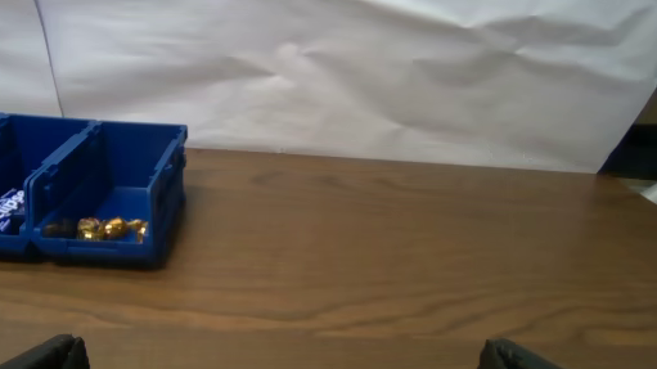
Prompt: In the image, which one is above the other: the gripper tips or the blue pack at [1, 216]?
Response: the blue pack at [1, 216]

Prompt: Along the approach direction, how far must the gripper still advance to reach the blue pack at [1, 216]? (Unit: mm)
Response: 255

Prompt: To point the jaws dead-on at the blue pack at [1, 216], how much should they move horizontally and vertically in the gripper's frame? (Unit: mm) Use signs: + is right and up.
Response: [-265, -113]

